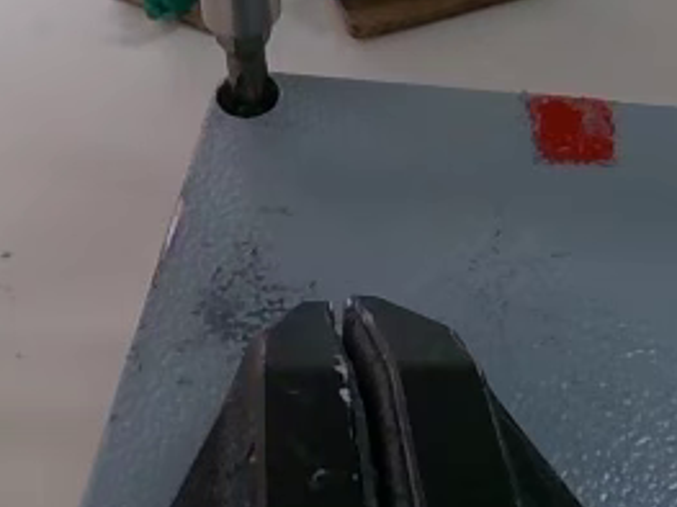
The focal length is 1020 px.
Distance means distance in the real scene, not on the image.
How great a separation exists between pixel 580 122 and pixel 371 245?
34 millimetres

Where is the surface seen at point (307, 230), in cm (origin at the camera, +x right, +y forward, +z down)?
(-0.4, 11.2, -0.3)

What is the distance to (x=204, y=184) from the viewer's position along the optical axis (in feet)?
0.38

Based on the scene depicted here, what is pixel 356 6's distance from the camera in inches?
8.40

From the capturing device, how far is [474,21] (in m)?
0.22

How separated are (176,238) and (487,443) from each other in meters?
0.05

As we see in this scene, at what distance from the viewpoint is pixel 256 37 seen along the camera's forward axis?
11.7 centimetres

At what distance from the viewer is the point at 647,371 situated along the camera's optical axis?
0.10m

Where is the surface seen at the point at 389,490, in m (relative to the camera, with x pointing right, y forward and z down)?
(0.004, 0.074, 0.017)

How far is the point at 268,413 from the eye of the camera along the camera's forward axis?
79 mm

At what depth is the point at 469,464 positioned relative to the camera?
75mm

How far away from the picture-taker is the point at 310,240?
11.2 cm

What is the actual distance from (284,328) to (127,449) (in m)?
0.02

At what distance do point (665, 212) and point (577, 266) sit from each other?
0.02 meters

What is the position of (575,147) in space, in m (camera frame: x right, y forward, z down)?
(0.028, 0.125, -0.013)

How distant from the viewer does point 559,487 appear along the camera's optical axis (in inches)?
3.13

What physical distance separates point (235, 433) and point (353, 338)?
0.86 inches
